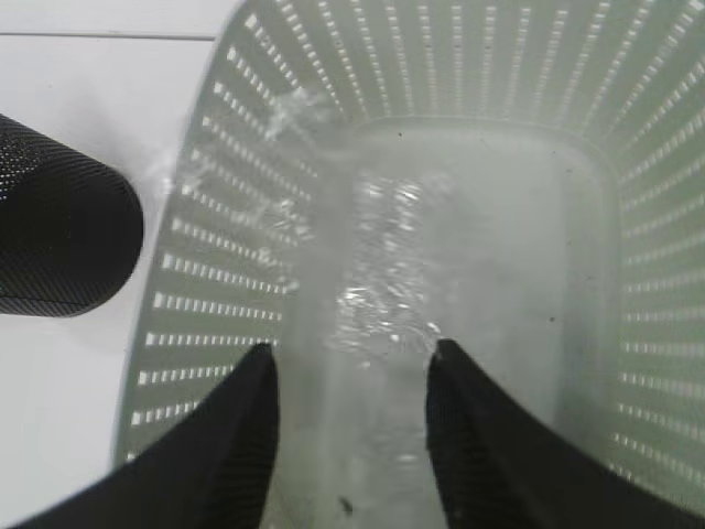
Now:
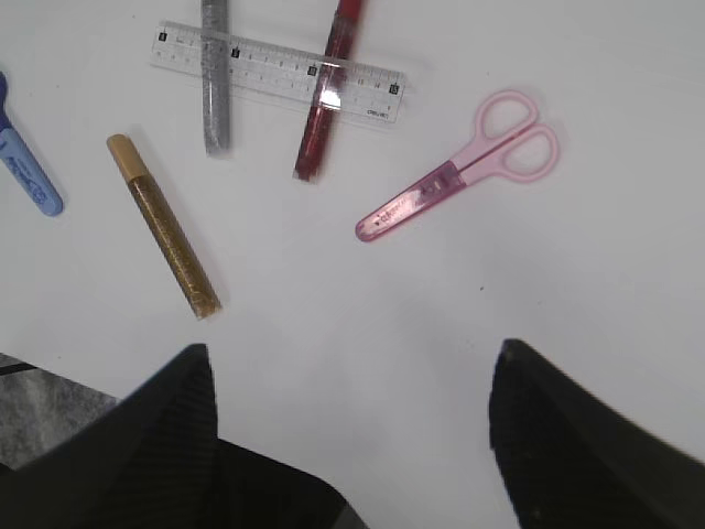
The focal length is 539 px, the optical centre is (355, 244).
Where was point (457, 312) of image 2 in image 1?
out of view
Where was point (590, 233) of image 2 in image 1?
out of view
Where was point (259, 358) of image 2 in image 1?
out of view
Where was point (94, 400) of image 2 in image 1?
out of view
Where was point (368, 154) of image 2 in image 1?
out of view
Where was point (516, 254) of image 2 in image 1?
out of view
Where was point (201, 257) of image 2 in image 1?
out of view
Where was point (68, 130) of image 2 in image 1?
out of view
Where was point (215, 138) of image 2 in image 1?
out of view
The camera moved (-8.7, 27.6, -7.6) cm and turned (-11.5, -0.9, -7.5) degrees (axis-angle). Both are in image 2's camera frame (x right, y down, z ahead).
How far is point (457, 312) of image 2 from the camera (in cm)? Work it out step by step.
Match in image 1: out of view, so can't triangulate
Depth by eye: about 31.0 cm
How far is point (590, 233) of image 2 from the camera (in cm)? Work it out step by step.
Match in image 1: out of view, so can't triangulate
Depth by eye: about 29.6 cm
